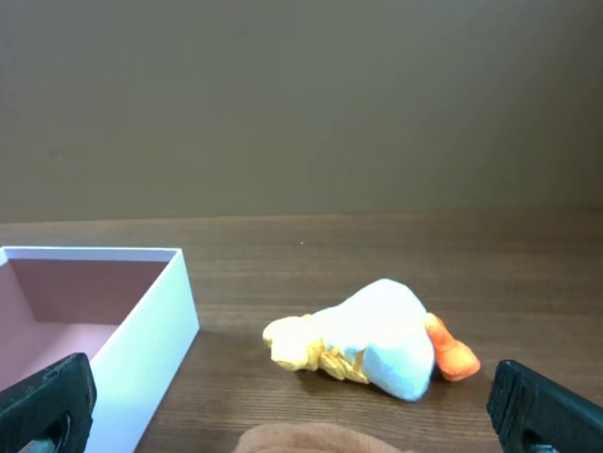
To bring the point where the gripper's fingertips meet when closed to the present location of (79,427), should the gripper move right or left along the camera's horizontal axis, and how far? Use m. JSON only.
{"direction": "left", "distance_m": 0.047}

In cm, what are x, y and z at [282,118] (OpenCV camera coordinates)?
(-2.7, -15.1, 57.2)

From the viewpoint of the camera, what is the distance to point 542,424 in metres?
0.077

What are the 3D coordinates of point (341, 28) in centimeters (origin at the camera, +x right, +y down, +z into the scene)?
(5.0, -24.9, 51.1)

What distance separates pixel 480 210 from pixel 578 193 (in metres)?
0.138

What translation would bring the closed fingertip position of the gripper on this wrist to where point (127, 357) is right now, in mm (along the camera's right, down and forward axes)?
(-119, 56, 183)

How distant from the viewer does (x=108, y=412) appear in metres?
0.254

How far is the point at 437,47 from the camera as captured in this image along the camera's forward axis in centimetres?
51.3

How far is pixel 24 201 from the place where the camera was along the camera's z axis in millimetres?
667

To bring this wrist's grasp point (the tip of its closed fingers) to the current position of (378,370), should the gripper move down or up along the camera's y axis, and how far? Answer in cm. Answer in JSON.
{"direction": "down", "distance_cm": 7.0}

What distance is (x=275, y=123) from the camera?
57.5 centimetres

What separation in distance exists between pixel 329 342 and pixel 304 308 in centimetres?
11.6

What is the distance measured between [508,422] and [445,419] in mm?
236

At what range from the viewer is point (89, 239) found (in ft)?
1.988

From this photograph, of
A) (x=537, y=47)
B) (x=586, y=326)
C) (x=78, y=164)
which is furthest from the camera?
(x=78, y=164)

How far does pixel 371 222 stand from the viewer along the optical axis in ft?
1.975

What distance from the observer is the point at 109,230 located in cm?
63.4

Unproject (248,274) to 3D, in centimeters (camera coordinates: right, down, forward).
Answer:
(-6.4, 5.8, 48.9)

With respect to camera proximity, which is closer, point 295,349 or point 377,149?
point 295,349

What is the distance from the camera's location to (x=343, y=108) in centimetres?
55.9

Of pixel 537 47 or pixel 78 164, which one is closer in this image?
pixel 537 47

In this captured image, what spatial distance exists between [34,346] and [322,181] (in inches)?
16.07

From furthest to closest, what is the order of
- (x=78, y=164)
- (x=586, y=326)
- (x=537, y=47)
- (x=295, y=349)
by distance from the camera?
(x=78, y=164) → (x=537, y=47) → (x=586, y=326) → (x=295, y=349)

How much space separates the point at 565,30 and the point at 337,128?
0.301 meters

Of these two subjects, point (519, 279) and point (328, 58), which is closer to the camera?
point (519, 279)

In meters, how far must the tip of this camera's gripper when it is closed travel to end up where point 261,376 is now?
0.266

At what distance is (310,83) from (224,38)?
0.126m
